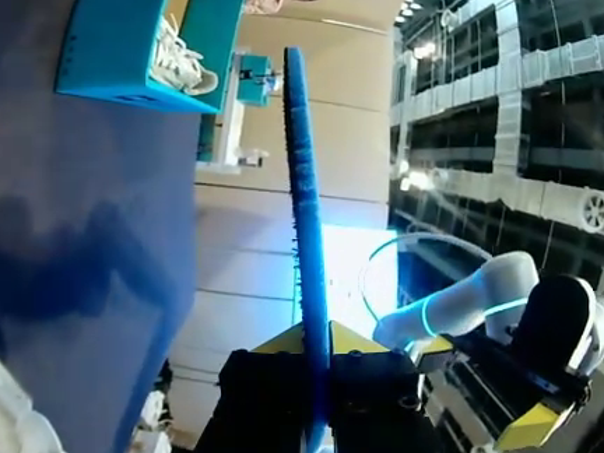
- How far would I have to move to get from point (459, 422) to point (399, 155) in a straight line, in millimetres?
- 5451 millimetres.
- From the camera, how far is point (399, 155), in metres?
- 5.867 metres.
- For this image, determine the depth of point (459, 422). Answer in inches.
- 149.9 inches.
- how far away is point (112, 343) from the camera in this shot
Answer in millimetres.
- 432 millimetres.
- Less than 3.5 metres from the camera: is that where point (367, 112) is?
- Yes.
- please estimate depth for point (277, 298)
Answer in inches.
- 88.9 inches.
